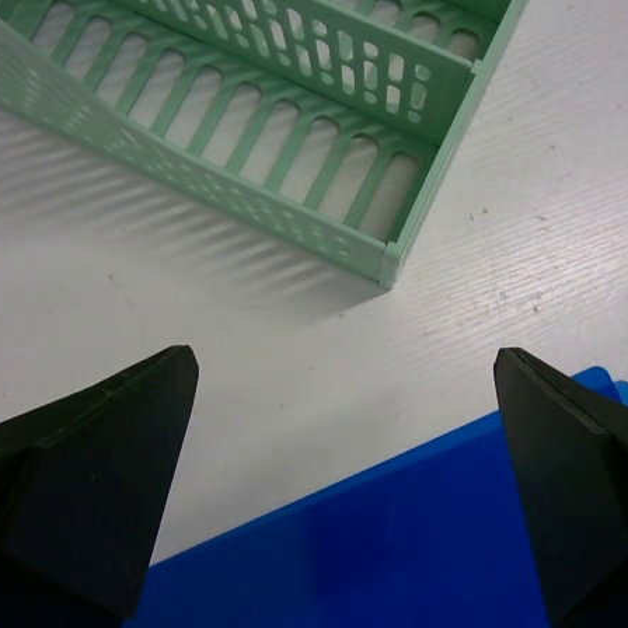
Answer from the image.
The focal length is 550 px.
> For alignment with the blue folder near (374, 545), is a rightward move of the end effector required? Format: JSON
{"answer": true}
